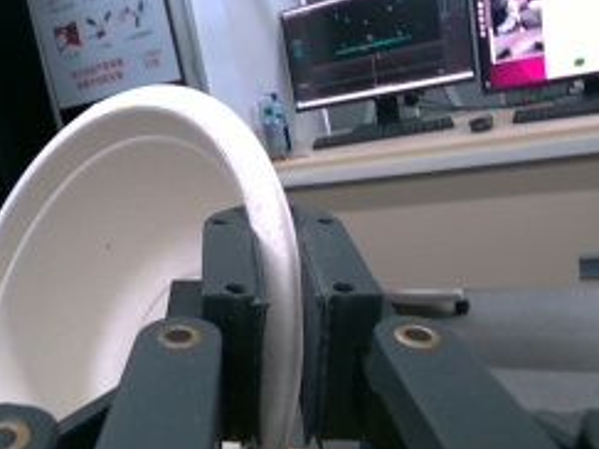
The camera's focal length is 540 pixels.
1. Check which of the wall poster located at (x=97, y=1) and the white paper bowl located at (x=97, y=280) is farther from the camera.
wall poster
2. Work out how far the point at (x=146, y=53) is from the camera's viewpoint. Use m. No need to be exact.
1.6
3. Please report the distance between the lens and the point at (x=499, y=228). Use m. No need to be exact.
1.5
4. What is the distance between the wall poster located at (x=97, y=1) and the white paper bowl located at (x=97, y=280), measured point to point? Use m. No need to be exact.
1.6
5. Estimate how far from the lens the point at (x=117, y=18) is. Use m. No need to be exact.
1.6
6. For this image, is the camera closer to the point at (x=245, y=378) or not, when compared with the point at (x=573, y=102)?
Yes.
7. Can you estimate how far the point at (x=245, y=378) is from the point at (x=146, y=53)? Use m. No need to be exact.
1.7
